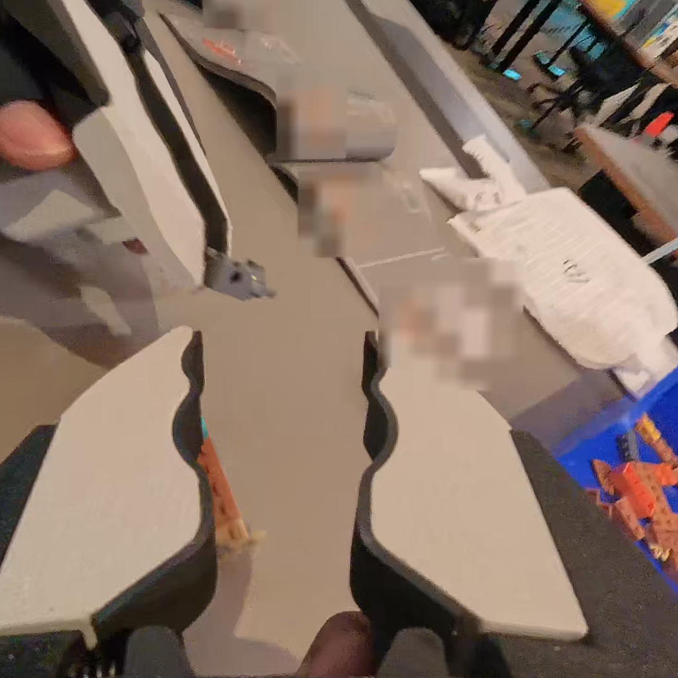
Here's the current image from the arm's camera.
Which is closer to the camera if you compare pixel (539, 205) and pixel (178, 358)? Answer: Pixel (178, 358)
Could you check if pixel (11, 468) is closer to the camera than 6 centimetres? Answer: No
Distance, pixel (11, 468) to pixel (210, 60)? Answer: About 36.4 centimetres
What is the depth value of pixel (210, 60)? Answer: About 36.5 centimetres
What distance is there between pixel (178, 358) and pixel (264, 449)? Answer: About 12.4 centimetres
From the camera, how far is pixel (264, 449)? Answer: About 22.2 centimetres
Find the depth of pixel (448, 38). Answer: About 292.2 centimetres
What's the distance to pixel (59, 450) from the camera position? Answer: About 8.1 centimetres
